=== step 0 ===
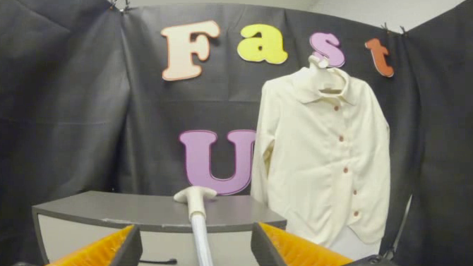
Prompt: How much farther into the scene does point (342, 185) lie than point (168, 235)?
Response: 21.3 cm

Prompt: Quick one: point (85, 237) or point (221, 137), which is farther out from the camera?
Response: Point (221, 137)

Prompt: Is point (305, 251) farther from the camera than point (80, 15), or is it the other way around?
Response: Point (80, 15)

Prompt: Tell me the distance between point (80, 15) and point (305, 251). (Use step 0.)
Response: 96.9 cm

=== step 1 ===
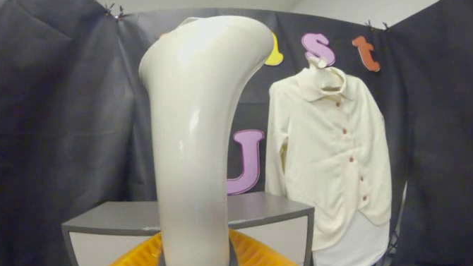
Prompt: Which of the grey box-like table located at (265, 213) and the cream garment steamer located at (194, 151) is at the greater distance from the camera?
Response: The grey box-like table

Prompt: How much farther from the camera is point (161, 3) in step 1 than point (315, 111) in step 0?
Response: 140.6 cm

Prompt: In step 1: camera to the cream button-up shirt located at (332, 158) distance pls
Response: 62.7 cm

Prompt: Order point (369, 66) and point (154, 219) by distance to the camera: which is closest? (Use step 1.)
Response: Point (154, 219)

